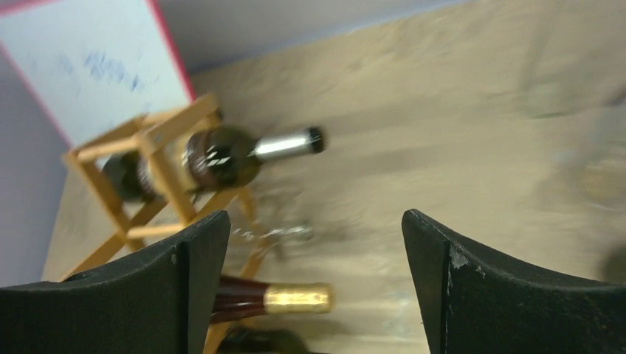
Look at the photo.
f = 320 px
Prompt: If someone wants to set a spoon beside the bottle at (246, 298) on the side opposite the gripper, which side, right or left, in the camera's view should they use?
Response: left

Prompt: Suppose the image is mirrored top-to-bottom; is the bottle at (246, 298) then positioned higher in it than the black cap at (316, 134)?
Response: yes

